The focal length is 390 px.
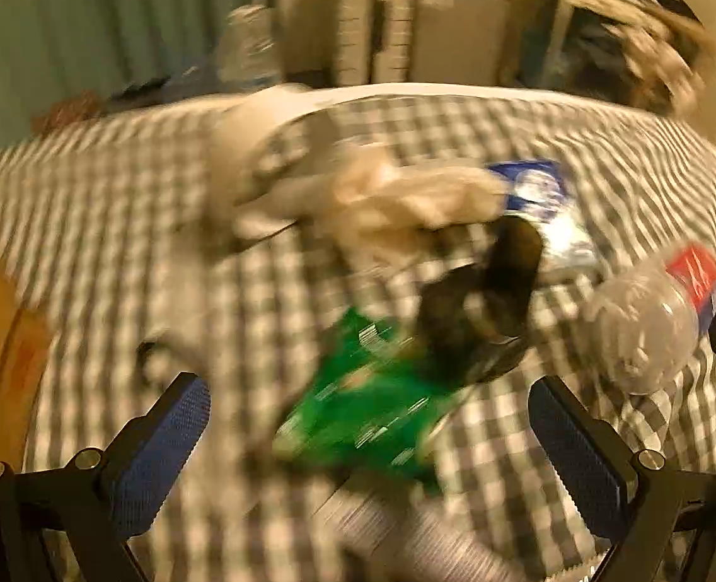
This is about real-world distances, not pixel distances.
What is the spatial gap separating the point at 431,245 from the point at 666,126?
34.8 centimetres

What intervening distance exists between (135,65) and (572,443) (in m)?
2.097

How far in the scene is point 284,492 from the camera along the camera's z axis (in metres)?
0.139

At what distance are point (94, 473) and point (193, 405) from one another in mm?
38

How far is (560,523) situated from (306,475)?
0.114m

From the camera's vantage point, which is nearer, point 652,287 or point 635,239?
point 652,287

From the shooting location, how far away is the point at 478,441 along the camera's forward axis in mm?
158

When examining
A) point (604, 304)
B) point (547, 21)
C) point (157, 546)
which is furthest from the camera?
point (547, 21)

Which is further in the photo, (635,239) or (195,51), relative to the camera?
(195,51)

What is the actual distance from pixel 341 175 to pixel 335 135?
26 mm

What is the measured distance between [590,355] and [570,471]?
123 millimetres

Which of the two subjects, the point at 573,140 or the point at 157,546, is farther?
the point at 573,140

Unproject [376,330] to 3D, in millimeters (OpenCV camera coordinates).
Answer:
(8, 18, 177)

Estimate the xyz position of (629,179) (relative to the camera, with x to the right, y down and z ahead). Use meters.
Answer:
(0.202, -0.080, 0.228)

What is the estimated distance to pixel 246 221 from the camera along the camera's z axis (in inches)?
8.16

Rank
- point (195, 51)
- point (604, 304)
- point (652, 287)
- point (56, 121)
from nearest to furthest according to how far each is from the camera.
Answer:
point (652, 287) < point (604, 304) < point (56, 121) < point (195, 51)

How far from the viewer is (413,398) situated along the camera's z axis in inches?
5.54

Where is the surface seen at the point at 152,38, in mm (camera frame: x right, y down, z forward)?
(-987, -1167, 1352)

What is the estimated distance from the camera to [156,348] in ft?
0.567

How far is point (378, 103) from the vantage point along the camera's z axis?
24.2 cm

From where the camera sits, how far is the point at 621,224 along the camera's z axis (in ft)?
0.702

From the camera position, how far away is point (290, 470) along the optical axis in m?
0.144

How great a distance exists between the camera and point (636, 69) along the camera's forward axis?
0.921m
